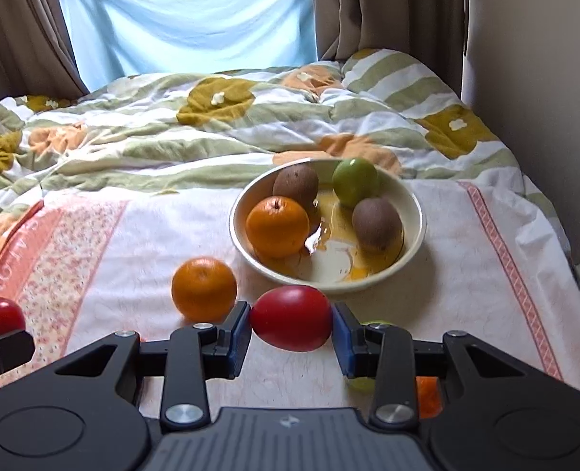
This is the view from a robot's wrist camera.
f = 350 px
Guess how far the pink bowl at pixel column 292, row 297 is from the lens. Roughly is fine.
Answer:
No pink bowl in this image
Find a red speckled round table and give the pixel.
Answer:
Not in this picture
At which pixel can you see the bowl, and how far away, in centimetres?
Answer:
column 412, row 238, 34 centimeters
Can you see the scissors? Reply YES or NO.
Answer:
NO
